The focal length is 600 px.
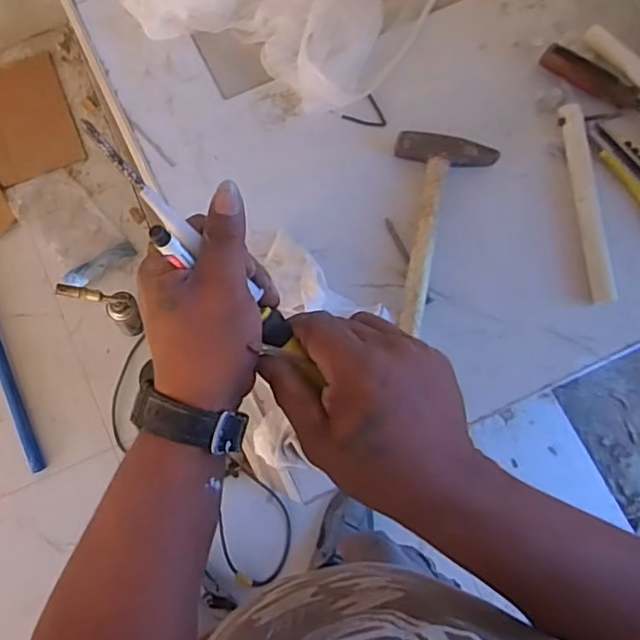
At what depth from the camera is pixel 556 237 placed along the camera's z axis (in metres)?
0.660

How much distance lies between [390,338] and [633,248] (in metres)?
0.406

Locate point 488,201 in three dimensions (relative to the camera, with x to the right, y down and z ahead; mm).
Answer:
(159, -119, 637)

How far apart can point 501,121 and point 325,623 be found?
0.529 metres

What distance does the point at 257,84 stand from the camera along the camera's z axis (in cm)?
64.6

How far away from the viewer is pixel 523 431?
4.734 ft

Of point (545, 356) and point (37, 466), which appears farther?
point (37, 466)

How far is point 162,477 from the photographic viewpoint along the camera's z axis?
0.320 meters

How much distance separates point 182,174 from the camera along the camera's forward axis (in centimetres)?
61.7

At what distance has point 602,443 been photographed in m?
1.573

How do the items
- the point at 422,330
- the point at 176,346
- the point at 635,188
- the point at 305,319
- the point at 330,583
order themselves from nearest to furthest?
the point at 176,346 < the point at 305,319 < the point at 330,583 < the point at 422,330 < the point at 635,188

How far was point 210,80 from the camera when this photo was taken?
640 millimetres

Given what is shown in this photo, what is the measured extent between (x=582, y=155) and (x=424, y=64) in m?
0.191

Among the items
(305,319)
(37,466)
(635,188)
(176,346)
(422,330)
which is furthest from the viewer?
(37,466)

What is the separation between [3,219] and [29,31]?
1.738ft

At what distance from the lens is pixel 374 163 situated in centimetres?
64.4

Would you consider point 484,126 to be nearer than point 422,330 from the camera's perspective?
No

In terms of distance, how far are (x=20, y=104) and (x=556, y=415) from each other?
4.815ft

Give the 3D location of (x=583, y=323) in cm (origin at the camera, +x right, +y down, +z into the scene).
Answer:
(24.2, 0.2, 63.5)

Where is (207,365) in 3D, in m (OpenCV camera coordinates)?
(-0.062, 0.024, 0.320)

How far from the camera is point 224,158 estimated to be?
62.5 cm

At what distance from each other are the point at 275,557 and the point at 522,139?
39.34 inches

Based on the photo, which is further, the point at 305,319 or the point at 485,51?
the point at 485,51
